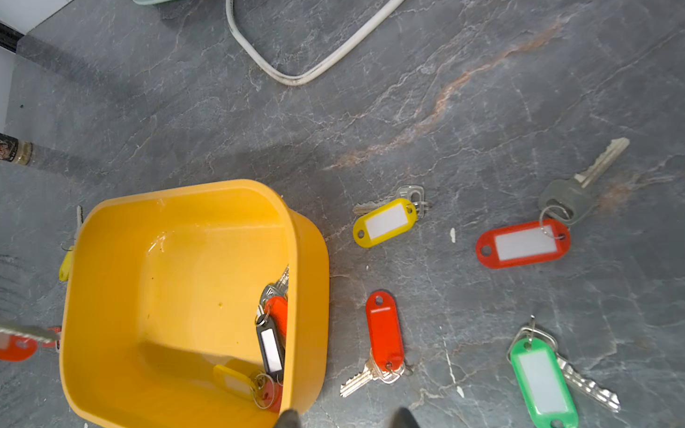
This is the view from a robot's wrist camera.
Question: What's the camera depth reading for the surface at x=332, y=45 in inches? No need to be exact. Just the number.
Answer: 11

Question: Seen from the camera, which is farther off, the surface at x=56, y=252 or the surface at x=252, y=224?
Answer: surface at x=56, y=252

Question: Tell me if the surface at x=58, y=199 is beyond 8 inches from the camera. (Y/N)
Answer: Y

Question: Guess how far the surface at x=466, y=117 is from the lens. [inches] No need to be exact. Just the number.
Answer: 8

